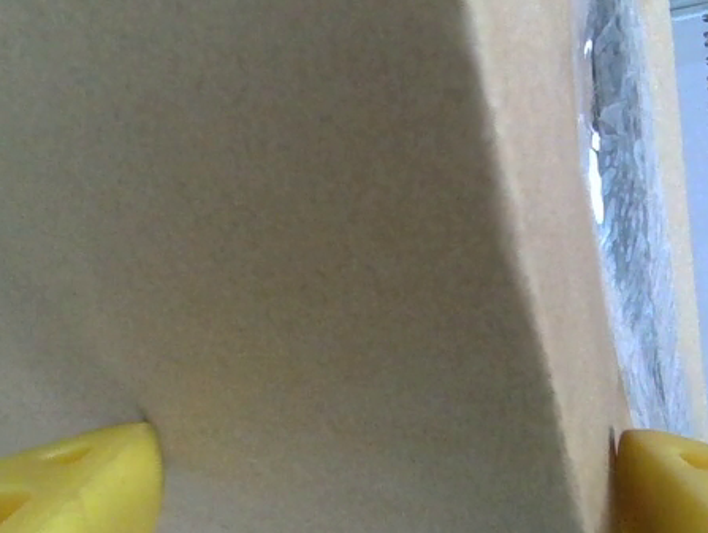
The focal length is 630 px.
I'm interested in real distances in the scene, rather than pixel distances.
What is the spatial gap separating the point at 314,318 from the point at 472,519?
0.030 metres

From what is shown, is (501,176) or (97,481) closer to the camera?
(501,176)

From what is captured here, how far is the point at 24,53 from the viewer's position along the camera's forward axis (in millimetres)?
67

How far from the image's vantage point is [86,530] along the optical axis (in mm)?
76

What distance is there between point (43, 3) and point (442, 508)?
0.229 ft

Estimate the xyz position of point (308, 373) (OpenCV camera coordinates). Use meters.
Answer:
(-0.005, 0.012, 0.072)

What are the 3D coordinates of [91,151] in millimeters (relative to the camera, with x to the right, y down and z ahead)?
(-29, -13, 69)

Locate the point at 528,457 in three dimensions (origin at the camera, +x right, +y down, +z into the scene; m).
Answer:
(0.018, 0.019, 0.063)

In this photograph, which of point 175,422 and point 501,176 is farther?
point 175,422

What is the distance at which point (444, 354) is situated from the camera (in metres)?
0.061

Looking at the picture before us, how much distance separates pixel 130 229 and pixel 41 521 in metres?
0.032

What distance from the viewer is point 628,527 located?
89 mm

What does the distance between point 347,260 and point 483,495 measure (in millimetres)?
31

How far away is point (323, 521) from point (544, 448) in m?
0.039

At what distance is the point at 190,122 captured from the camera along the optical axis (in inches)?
2.38

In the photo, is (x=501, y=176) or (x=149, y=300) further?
(x=149, y=300)

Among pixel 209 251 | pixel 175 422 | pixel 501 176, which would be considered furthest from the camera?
pixel 175 422

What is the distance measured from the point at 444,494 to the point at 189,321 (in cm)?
3.6

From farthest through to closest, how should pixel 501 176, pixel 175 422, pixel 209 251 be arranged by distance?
pixel 175 422 > pixel 209 251 > pixel 501 176

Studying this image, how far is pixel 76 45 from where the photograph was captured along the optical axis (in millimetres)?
63

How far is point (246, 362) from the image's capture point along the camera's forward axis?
0.250ft

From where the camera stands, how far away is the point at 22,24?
0.212 ft

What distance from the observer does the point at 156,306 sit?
0.257 ft
